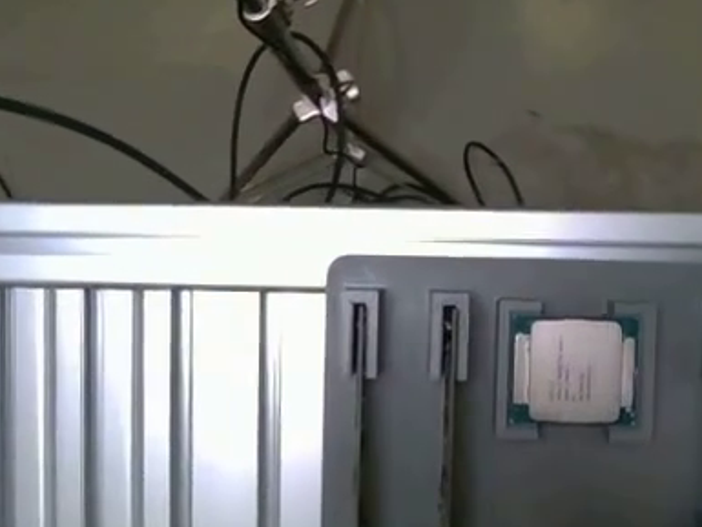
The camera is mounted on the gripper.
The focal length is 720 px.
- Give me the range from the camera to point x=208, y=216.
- About 0.323 meters
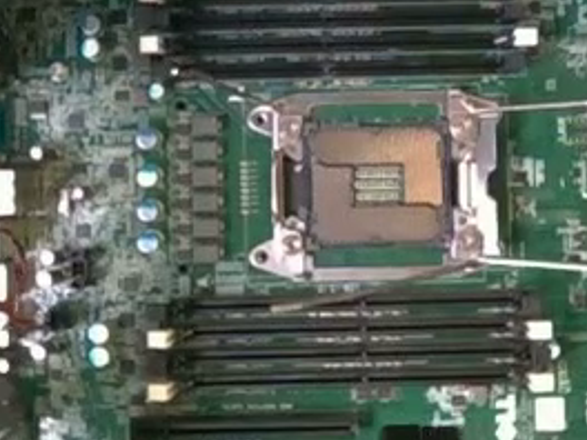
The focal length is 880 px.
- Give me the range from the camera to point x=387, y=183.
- About 0.357 meters
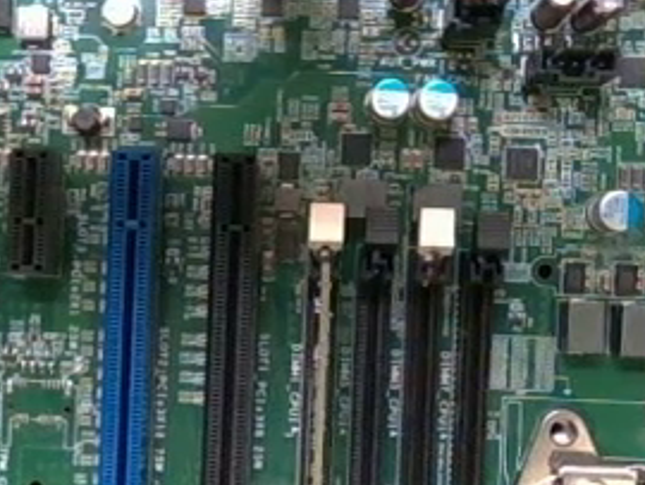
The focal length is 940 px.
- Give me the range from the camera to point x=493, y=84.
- About 0.197 meters
